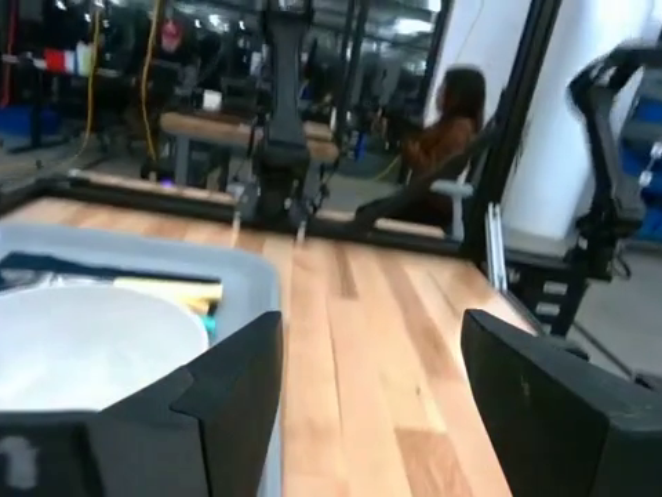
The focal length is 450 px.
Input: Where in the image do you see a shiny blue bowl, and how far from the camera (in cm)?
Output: Can't see any shiny blue bowl.
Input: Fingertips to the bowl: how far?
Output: 28.1 centimetres.
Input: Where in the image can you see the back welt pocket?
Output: Back welt pocket not found.
